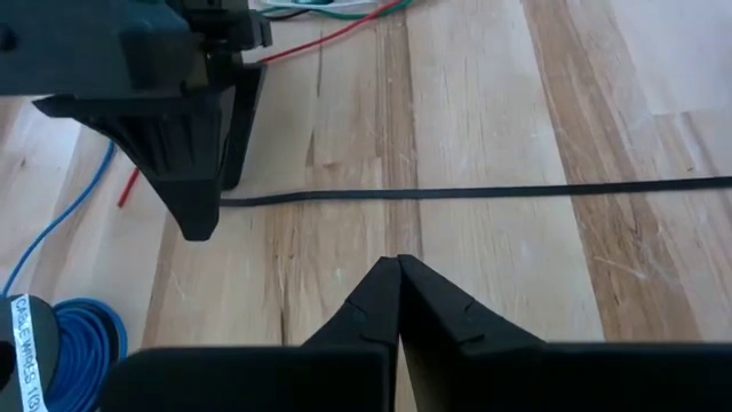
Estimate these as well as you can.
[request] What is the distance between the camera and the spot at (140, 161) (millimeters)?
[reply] 147 mm
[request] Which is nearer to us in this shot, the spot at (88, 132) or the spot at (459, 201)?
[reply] The spot at (459, 201)
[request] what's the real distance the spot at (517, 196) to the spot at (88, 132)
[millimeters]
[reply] 287 mm
